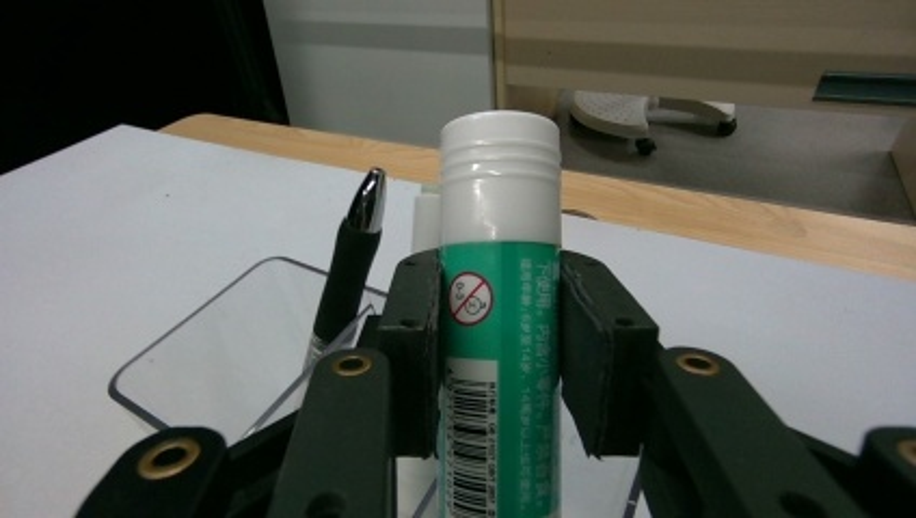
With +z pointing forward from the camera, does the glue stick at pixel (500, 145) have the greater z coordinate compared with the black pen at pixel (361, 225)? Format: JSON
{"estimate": "no"}
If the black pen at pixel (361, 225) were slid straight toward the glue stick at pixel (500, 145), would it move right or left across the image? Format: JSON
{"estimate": "right"}
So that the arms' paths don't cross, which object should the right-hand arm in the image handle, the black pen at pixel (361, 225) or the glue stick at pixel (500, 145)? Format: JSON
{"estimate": "the glue stick"}
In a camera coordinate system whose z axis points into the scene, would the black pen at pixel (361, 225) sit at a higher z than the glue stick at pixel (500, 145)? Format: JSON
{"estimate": "yes"}
